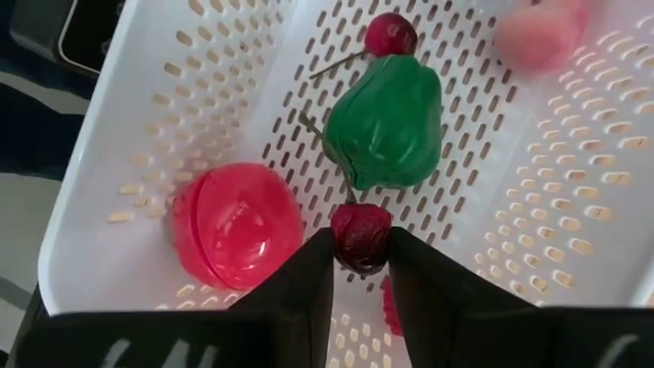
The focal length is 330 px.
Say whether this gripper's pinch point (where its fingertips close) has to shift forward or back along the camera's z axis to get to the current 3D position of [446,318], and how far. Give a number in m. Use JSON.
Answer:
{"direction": "back", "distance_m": 0.046}

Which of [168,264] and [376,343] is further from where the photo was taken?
[376,343]

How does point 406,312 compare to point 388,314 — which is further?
point 388,314

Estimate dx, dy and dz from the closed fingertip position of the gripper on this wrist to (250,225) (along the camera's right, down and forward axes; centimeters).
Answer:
(-4.1, -0.3, 2.1)

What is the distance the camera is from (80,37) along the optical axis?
0.135 m

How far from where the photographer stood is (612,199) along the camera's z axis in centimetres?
9.4

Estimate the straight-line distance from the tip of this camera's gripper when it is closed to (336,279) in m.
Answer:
0.070

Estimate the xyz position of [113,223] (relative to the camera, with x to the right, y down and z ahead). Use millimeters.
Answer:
(-75, 14, 115)

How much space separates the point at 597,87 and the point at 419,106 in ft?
0.212

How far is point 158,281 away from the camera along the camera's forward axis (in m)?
0.129

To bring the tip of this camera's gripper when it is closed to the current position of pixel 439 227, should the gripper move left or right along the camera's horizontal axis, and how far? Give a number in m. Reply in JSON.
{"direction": "right", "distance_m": 0.044}

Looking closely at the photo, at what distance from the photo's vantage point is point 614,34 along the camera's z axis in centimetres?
12.2

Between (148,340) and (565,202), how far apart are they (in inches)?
5.01

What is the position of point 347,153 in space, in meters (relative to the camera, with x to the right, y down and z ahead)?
(0.007, -0.012, 0.129)

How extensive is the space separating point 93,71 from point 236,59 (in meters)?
0.065

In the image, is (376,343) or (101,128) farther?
(376,343)

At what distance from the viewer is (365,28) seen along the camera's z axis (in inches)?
6.50

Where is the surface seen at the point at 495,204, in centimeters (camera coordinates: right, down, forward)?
(7.9, 1.0, 15.6)

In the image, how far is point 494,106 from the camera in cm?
15.9

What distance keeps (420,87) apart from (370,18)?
0.057 meters

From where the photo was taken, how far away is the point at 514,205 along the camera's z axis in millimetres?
144

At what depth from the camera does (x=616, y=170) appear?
9.7 cm

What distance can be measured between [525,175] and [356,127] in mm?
80

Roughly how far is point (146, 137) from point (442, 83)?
0.428 feet

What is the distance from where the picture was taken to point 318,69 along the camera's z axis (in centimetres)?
16.8

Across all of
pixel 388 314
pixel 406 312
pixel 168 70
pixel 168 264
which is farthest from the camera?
pixel 388 314

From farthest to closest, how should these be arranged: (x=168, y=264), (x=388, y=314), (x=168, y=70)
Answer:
(x=388, y=314) > (x=168, y=264) > (x=168, y=70)
